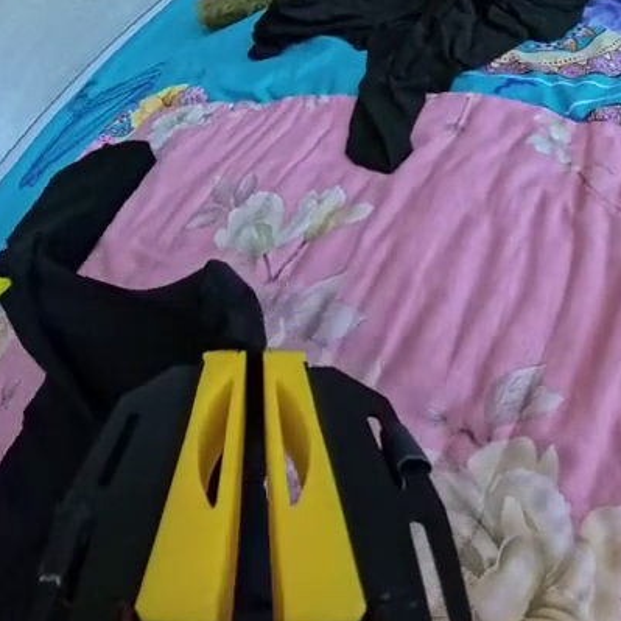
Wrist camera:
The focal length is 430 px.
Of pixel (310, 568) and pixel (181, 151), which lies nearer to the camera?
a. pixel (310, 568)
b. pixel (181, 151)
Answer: a. pixel (310, 568)
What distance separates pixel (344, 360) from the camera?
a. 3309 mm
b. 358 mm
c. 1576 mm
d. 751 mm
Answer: b. 358 mm
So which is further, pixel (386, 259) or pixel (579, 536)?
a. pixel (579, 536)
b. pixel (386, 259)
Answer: b. pixel (386, 259)
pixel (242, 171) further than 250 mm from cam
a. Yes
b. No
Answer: a. Yes
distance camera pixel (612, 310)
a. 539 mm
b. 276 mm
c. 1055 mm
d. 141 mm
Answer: b. 276 mm
